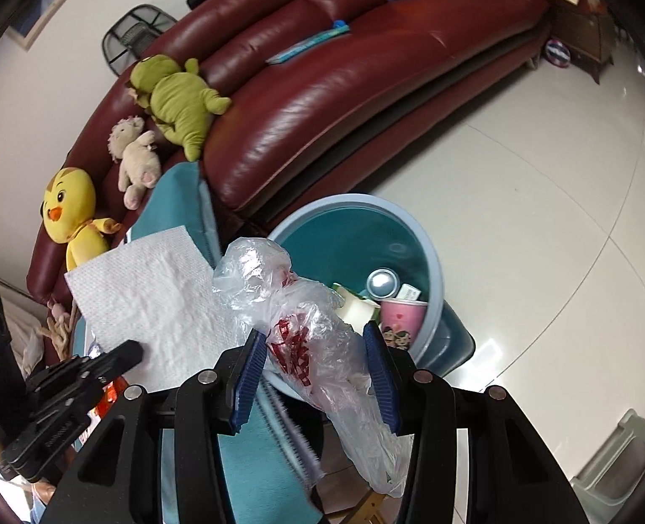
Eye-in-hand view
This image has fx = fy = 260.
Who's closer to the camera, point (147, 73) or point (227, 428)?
Point (227, 428).

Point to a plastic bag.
(316, 329)

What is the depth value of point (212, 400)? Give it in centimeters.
6.6 cm.

